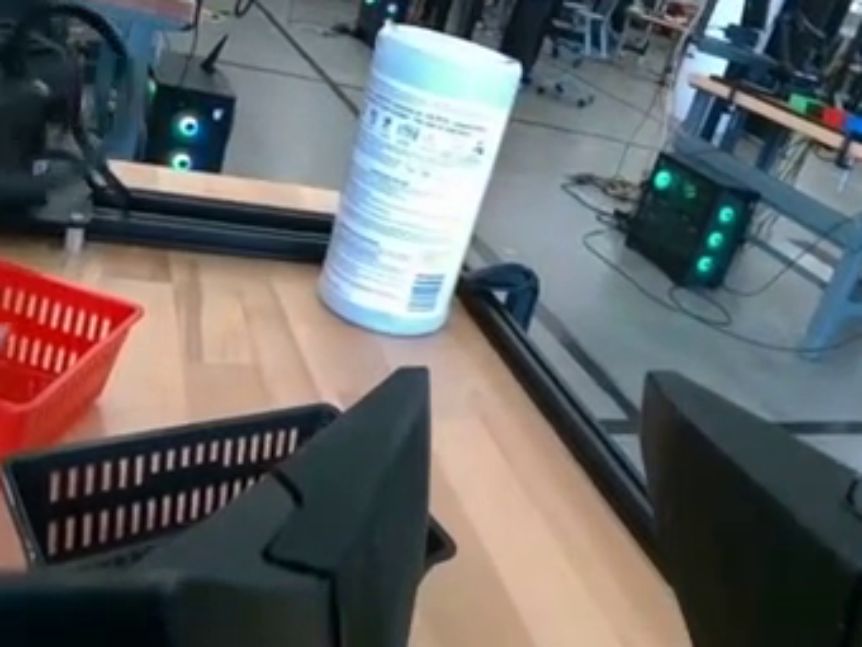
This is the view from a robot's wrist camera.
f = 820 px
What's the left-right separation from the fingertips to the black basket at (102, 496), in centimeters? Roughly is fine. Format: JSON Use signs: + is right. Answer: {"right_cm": -17}
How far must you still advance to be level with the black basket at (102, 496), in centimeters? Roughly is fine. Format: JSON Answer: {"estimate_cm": 20}
